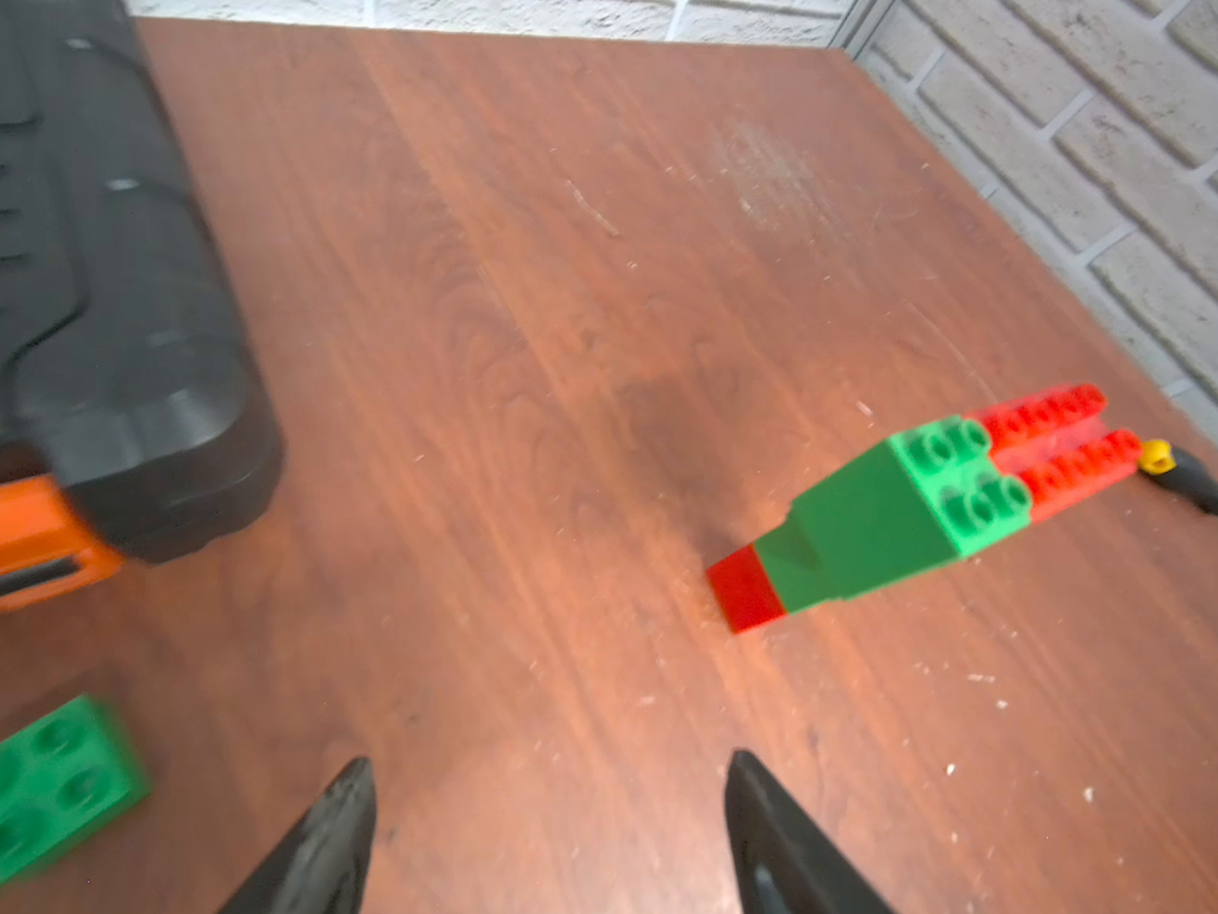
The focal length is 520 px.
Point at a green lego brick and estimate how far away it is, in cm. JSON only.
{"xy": [58, 778], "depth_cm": 14.6}
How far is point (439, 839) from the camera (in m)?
0.182
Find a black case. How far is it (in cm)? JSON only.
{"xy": [37, 339], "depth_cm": 13.8}
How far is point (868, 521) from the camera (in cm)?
14.9
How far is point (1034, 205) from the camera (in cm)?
55.6
